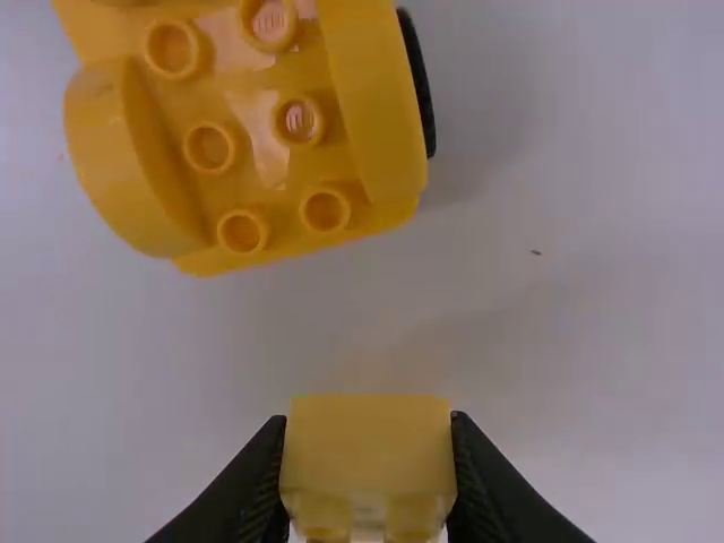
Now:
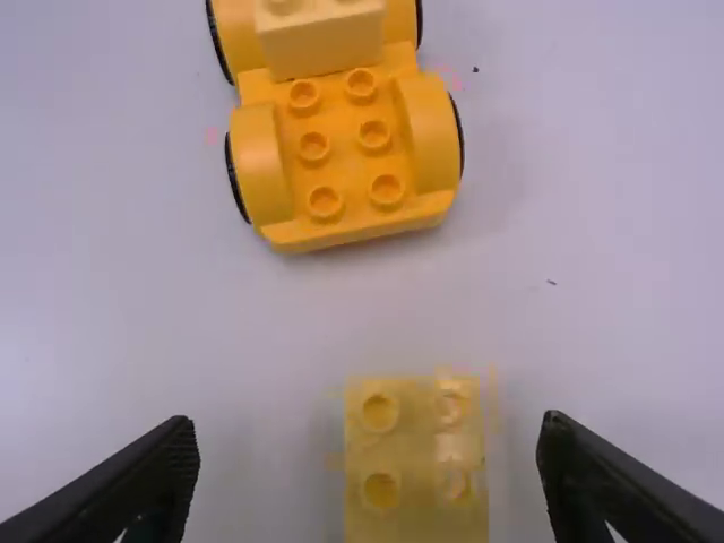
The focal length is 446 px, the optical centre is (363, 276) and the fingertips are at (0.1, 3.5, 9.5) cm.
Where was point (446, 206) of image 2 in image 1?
[409, 213]
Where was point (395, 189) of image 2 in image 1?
[337, 205]
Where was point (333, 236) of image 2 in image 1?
[262, 258]
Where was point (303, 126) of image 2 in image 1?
[188, 106]
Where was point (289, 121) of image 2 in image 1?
[166, 95]
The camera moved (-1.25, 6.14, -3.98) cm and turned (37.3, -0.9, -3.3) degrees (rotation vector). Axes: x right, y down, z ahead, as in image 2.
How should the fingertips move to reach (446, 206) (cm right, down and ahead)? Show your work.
Match in image 1: (409, 213)
Lens distortion: small
Without the rotation = (409, 213) rotated by (-37.3, 0.9, 3.3) degrees = (418, 530)
Parallax in y = 530 − 206 = 324 px
Pixels from centre = 530 − 276 = 254 px
Depth = (focal length × move down − pixels from centre × move ahead) / parallax = (446 × 6.14 − 254 × (-3.98)) / 324 = (2738.44 − (-1010.92)) / 324 = 3749.36 / 324 = 11.6 cm
Right of the camera = (x − centre x) × depth / focal length = (446 − 363) × 11.6 / 446 = 2.2 cm
Down from the camera = (y − centre y) × depth / focal length = (206 − 276) × 11.6 / 446 = -1.8 cm
From the fingertips = (right, down, depth) − fingertips = (2.2, -1.8, 11.6) − (0.1, 3.5, 9.5) = (2.1, -5.3, 2.1) cm
Between the fingers? no
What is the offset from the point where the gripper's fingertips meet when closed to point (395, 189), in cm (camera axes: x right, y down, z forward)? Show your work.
Match in image 1: (337, 205)
Lens distortion: small
Without the rotation = (337, 205) rotated by (-37.3, 0.9, 3.3) degrees = (337, 514)
Parallax in y = 514 − 189 = 325 px
Pixels from centre = 514 − 276 = 238 px
Depth = (focal length × move down − pixels from centre × move ahead) / parallax = (446 × 6.14 − 238 × (-3.98)) / 325 = (2738.44 − (-947.24)) / 325 = 3685.68 / 325 = 11.3 cm
Right of the camera = (x − centre x) × depth / focal length = (395 − 363) × 11.3 / 446 = 0.8 cm
Down from the camera = (y − centre y) × depth / focal length = (189 − 276) × 11.3 / 446 = -2.2 cm
From the fingertips = (right, down, depth) − fingertips = (0.8, -2.2, 11.3) − (0.1, 3.5, 9.5) = (0.7, -5.7, 1.8) cm
Between the fingers? no
